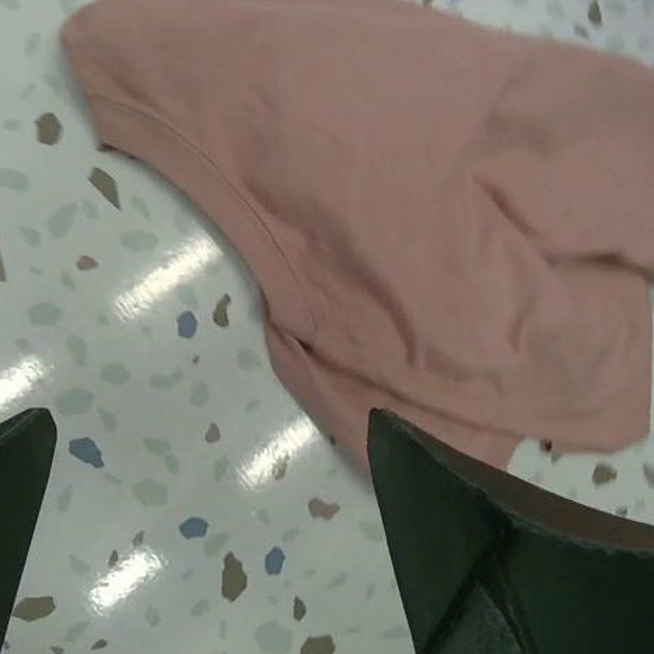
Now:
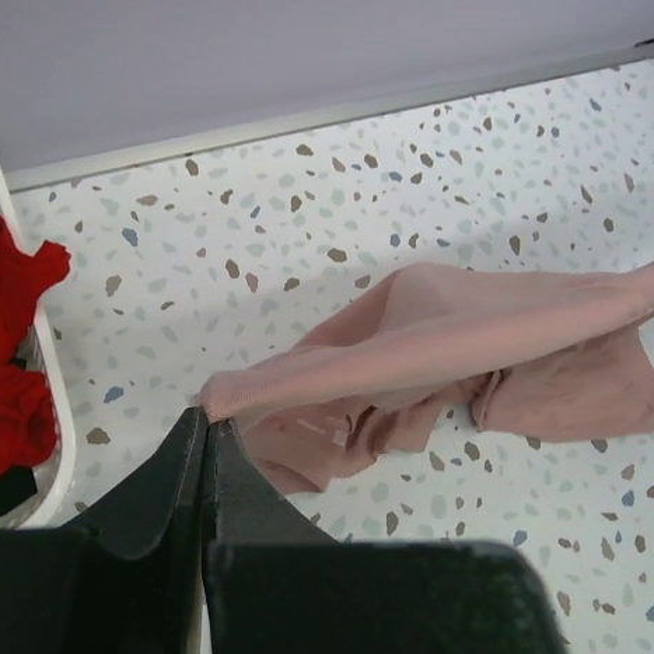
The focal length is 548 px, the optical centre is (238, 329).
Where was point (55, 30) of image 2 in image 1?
out of view
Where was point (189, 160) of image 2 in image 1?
out of view
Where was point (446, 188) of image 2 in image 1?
out of view
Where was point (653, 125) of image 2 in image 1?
out of view
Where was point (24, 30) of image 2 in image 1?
out of view
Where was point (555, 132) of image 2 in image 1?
out of view
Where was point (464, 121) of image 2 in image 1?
out of view
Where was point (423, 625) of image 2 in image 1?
on the gripper
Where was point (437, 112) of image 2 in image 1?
out of view
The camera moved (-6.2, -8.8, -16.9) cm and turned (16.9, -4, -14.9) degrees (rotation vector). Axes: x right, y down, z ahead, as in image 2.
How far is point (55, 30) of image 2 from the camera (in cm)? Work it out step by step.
Same point in image 1: out of view, so can't triangulate
Depth ≈ 41.4 cm
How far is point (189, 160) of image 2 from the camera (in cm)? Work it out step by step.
Same point in image 1: out of view, so can't triangulate
Depth ≈ 56.8 cm
